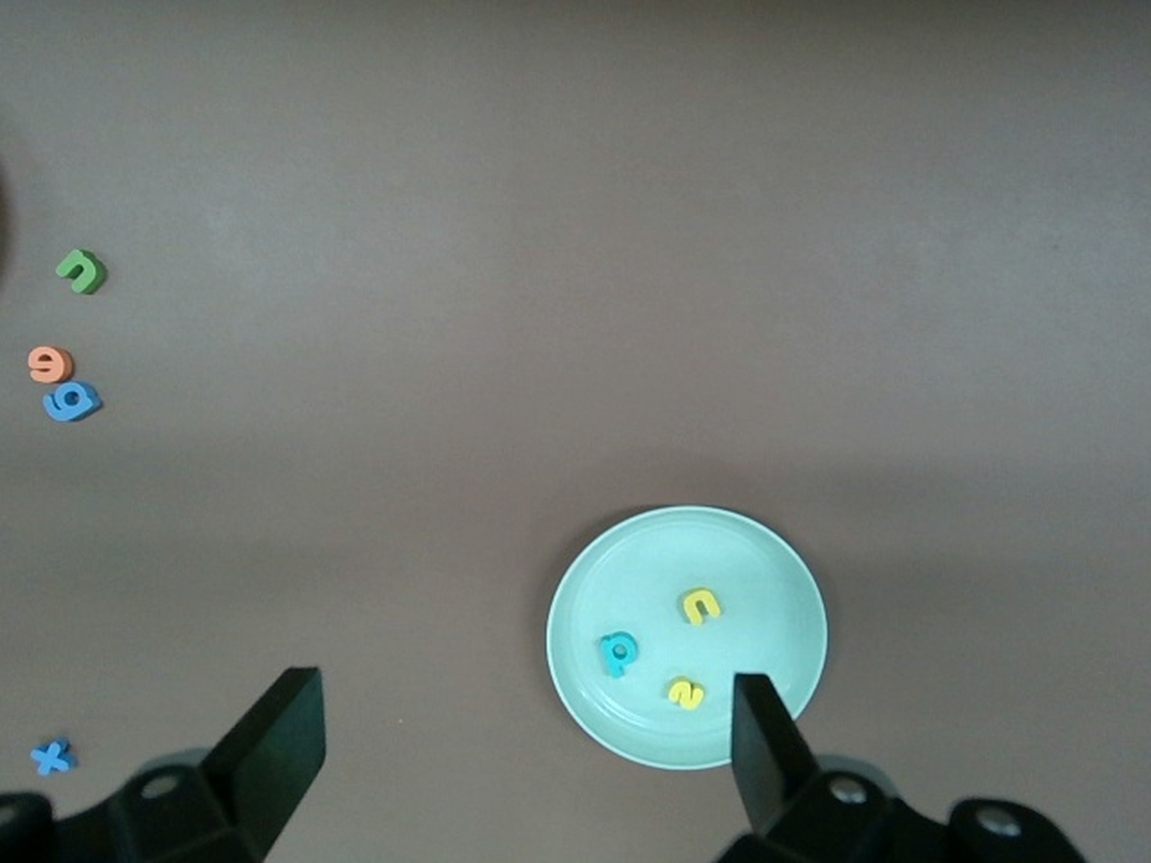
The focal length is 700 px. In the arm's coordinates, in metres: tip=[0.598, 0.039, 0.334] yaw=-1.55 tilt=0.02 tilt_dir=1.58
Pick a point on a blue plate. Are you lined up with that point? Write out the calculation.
Blue plate: pixel (624, 592)
Going straight down, the gripper lands at: (571, 463)
Gap right in the picture ≈ 0.038 m
Gap up in the picture ≈ -0.094 m
Picture right, in the arm's axes = (cos(yaw), sin(yaw)) = (cos(-1.55), sin(-1.55)) = (0.021, -1.000)
Picture up, in the arm's axes = (-sin(yaw), cos(yaw)) = (1.000, 0.021)
Move = gap right × picture right + gap up × picture up = 0.038 × (0.021, -1.000) + (-0.094) × (1.000, 0.021) = (-0.093, -0.040) m
Target = tip + move = (0.598, 0.039) + (-0.093, -0.040) = (0.505, -0.001) m
Length of the move = √((-0.093)² + (-0.040)²) = 0.101 m
Lined up (within 0.02 m)? 0.101 ≥ 0.02, so no
